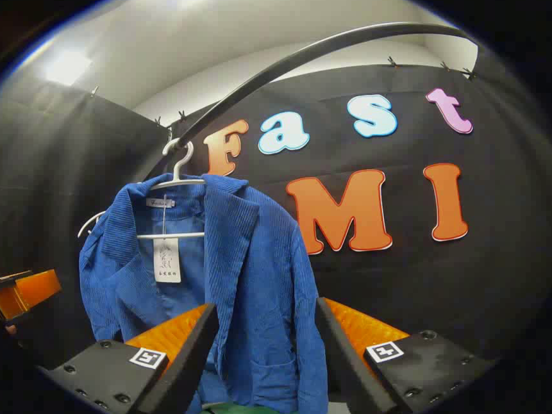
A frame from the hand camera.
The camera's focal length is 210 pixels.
Estimate how far pixel 404,245 lies from pixel 334,178 in the physical scene. In cm, please. Round it. Tell me briefly.
~38 cm
Compared with pixel 215,136, is pixel 327,269 farther from the camera?
Nope.
What is the depth value of pixel 334,178 (cm)? Round it. Tell me briefly.
73 cm from the camera.
